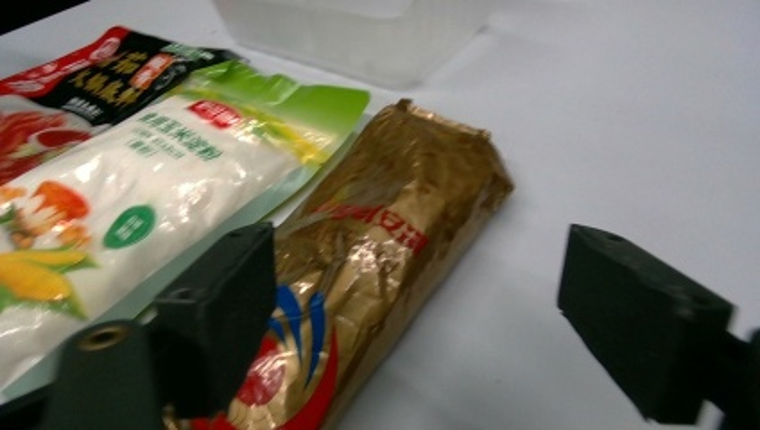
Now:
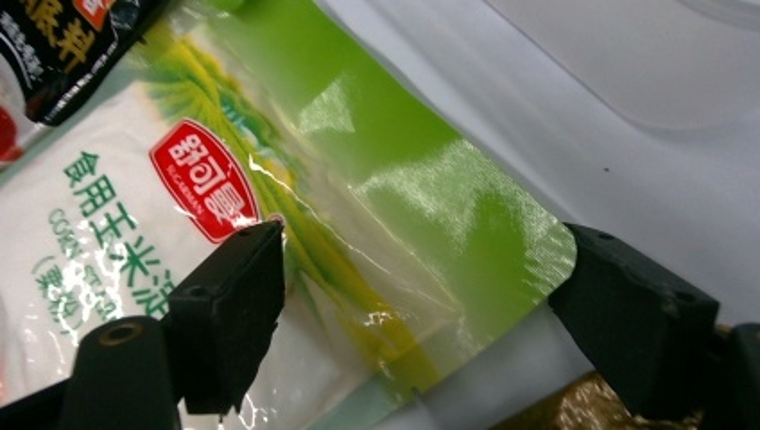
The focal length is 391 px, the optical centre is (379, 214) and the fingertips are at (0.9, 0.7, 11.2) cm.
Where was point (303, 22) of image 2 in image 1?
[252, 81]
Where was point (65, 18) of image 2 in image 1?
[123, 88]
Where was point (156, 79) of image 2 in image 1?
[185, 95]
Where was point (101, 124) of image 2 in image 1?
[157, 106]
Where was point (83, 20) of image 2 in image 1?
[135, 87]
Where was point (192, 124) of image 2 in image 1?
[206, 100]
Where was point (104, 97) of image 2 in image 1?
[158, 101]
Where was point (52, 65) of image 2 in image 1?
[110, 108]
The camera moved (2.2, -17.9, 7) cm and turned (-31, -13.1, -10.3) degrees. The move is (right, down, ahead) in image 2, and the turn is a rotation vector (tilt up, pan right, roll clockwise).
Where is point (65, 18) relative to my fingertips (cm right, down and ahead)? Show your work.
In image 1: (123, 88)
Lens distortion: small
With the camera's turn undone = (123, 88) rotated by (31, 13.1, 10.3) degrees = (211, -246)
Disparity in y = -246 - 18 = -264 px
Pixels from centre = -246 - 214 = -460 px
Depth = (focal length * move down - pixels from centre * move ahead) / disparity = (391 * (-17.9) - (-460) * 7) / (-264) = (-6998.9 - (-3220)) / (-264) = -3778.9 / (-264) = 14.3 cm
Right of the camera = (x - centre x) * depth / focal length = (65 - 379) * 14.3 / 391 = -11.5 cm
Down from the camera = (y - centre y) * depth / focal length = (18 - 214) * 14.3 / 391 = -7.2 cm
Offset = (right, down, depth) - fingertips = (-11.5, -7.2, 14.3) - (0.9, 0.7, 11.2) = (-12.4, -7.9, 3.1) cm
If I closed now, would that point be between the fingertips? no
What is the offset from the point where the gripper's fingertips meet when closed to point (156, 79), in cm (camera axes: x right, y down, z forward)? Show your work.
In image 1: (185, 95)
Lens distortion: small
With the camera's turn undone = (185, 95) rotated by (31, 13.1, 10.3) degrees = (285, -230)
Disparity in y = -230 - 79 = -309 px
Pixels from centre = -230 - 214 = -444 px
Depth = (focal length * move down - pixels from centre * move ahead) / disparity = (391 * (-17.9) - (-444) * 7) / (-309) = (-6998.9 - (-3108)) / (-309) = -3890.9 / (-309) = 12.6 cm
Right of the camera = (x - centre x) * depth / focal length = (156 - 379) * 12.6 / 391 = -7.2 cm
Down from the camera = (y - centre y) * depth / focal length = (79 - 214) * 12.6 / 391 = -4.4 cm
Offset = (right, down, depth) - fingertips = (-7.2, -4.4, 12.6) - (0.9, 0.7, 11.2) = (-8.1, -5.1, 1.4) cm
If I closed now, would that point be between the fingertips? no
